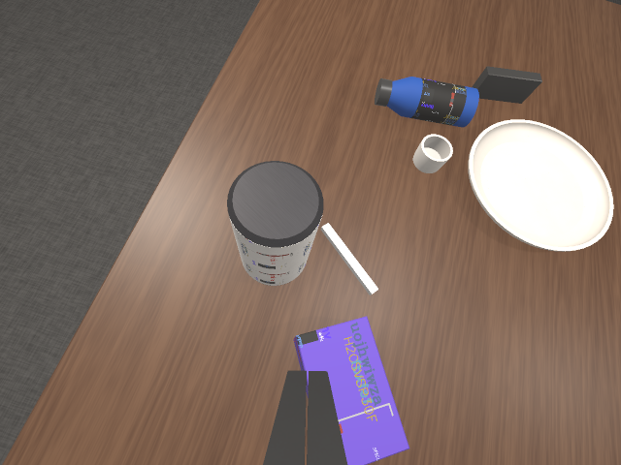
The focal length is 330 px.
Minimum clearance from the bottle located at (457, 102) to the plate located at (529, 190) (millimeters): 18 mm
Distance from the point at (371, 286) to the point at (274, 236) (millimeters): 149 mm
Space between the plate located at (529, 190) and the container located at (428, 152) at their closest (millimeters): 24 mm
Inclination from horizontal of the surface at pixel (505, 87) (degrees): 90°
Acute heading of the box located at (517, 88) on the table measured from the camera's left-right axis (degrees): 3°
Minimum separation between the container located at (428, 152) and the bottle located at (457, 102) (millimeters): 30 mm
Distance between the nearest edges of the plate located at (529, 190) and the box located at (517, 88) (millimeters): 46 mm
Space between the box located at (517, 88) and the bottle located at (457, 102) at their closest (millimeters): 28 mm
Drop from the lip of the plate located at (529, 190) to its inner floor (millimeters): 15 mm
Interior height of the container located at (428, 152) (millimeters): 21 mm
